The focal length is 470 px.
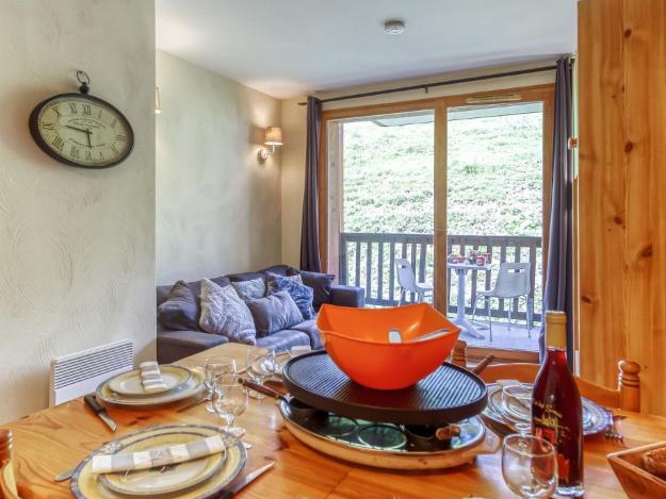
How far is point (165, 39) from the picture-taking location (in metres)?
3.34

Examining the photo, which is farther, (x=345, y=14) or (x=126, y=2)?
(x=345, y=14)

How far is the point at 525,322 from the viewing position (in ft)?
17.4

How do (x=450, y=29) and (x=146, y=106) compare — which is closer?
(x=146, y=106)

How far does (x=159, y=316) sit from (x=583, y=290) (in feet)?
8.17

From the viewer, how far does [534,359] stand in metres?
4.14

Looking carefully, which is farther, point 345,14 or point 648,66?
point 345,14

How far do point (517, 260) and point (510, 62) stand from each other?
2.22m

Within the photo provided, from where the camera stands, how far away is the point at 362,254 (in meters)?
5.74

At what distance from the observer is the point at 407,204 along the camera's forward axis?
16.4ft

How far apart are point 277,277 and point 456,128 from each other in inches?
88.3

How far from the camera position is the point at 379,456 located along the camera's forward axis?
0.92m

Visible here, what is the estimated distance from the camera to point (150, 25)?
8.27 ft

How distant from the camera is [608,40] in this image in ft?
5.45

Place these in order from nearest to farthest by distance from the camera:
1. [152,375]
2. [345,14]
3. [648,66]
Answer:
[152,375] < [648,66] < [345,14]

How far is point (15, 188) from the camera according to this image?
191 cm

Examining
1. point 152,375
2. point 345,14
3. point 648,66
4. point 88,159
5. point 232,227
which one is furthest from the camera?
point 232,227

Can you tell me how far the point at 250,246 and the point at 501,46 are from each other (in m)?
2.86

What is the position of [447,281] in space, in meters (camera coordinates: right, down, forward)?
(1.06, 0.29, 4.41)

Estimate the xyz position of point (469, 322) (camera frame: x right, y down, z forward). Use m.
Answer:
(1.51, 0.80, 5.27)

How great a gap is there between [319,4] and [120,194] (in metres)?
1.62

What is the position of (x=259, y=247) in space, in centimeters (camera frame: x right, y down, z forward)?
(-77, -3, 484)

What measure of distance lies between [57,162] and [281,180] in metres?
3.16
